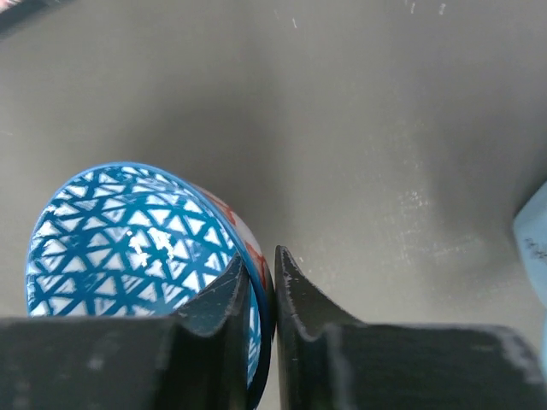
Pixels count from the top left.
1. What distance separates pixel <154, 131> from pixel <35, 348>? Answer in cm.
15.2
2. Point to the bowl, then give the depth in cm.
<120, 231>, 16.4 centimetres
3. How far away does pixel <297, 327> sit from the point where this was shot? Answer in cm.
6.4
